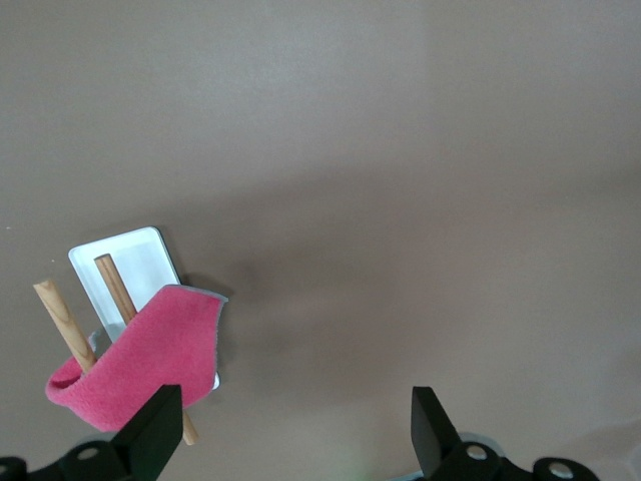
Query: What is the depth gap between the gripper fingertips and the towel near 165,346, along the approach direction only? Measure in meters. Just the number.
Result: 0.233
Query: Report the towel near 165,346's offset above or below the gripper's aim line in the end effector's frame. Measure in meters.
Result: down 0.064
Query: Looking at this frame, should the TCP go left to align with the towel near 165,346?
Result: yes
